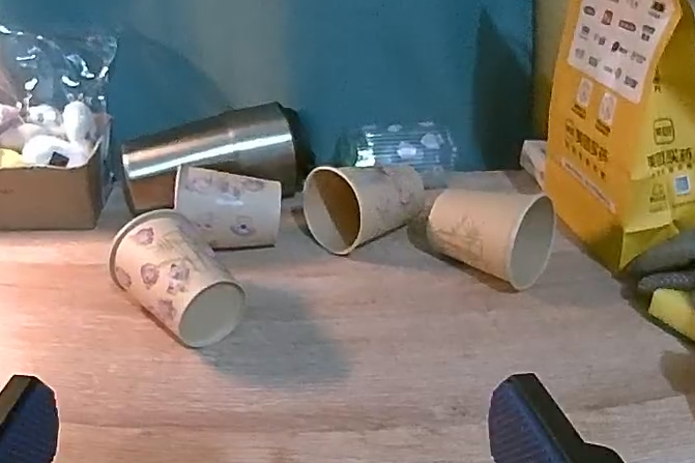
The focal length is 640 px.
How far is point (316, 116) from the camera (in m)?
0.637
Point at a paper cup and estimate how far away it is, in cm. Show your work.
Location: (164, 263)
Edge pixels: (123, 226), (234, 327)
Size in the image = sqrt((234 - 123)^2 + (327 - 226)^2) = 150 px
Physical size ≈ 10.3 cm
Depth = focal length * physical size / size in the image = 640 * 10.3 / 150 = 43.9 cm
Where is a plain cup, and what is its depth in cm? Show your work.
Location: (491, 231)
Edge pixels: (488, 273), (492, 191)
Size in the image = sqrt((492 - 488)^2 + (273 - 191)^2) = 82 px
Physical size ≈ 6.0 cm
Depth = focal length * physical size / size in the image = 640 * 6.0 / 82 = 46.8 cm
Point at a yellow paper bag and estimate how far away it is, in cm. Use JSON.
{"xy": [630, 128], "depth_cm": 41.1}
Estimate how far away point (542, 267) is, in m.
0.461
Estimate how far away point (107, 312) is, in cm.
44.7
